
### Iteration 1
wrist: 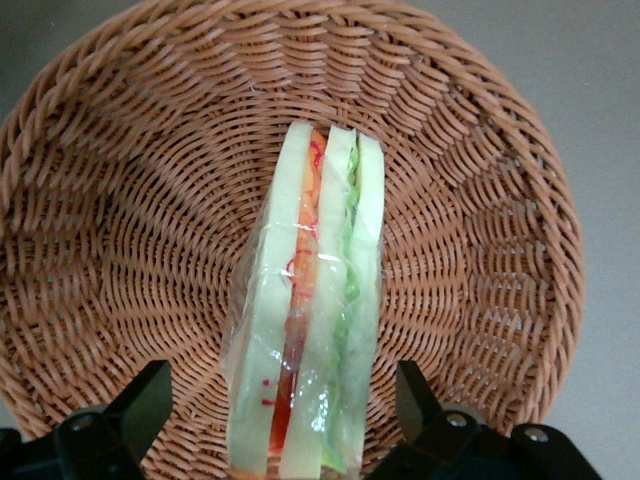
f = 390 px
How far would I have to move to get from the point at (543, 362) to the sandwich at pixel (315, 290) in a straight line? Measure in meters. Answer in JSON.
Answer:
{"answer_m": 0.127}

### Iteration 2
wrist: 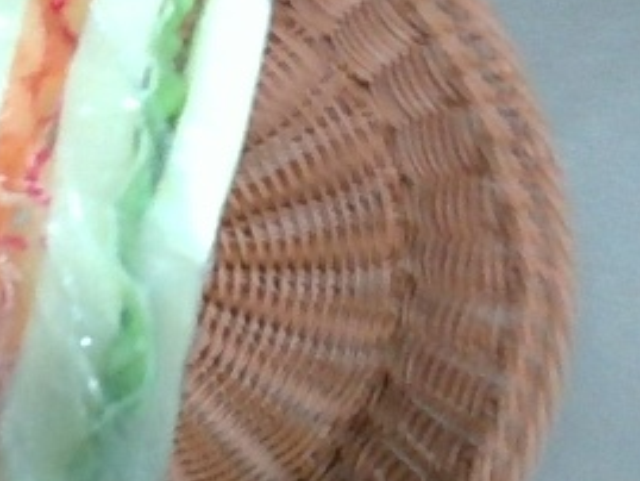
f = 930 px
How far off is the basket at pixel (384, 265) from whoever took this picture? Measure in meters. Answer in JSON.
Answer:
{"answer_m": 0.322}
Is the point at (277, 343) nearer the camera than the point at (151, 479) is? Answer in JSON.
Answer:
{"answer": false}
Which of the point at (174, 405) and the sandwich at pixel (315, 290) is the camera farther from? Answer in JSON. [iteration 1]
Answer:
{"answer": "point at (174, 405)"}
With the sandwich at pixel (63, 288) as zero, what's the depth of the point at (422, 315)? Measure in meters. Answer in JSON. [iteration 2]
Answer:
{"answer_m": 0.215}
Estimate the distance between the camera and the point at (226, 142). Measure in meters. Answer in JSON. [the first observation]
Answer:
{"answer_m": 0.210}
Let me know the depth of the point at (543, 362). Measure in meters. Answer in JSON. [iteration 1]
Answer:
{"answer_m": 0.188}
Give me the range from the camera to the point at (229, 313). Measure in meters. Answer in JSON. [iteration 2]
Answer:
{"answer_m": 0.327}
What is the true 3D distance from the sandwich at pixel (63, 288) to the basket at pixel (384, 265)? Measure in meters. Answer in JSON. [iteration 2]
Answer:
{"answer_m": 0.225}
